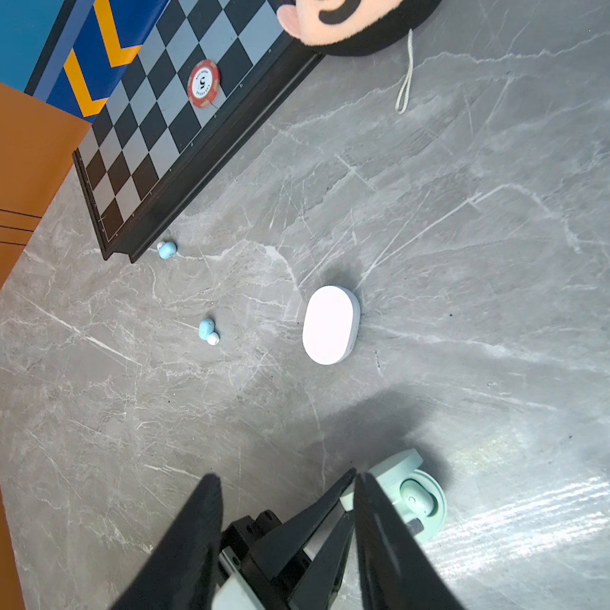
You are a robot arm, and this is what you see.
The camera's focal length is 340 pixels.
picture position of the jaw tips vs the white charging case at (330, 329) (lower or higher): lower
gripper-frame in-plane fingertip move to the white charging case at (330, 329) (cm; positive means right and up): (3.7, -5.5)
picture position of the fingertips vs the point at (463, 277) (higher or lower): lower
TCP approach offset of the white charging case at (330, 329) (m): 0.166
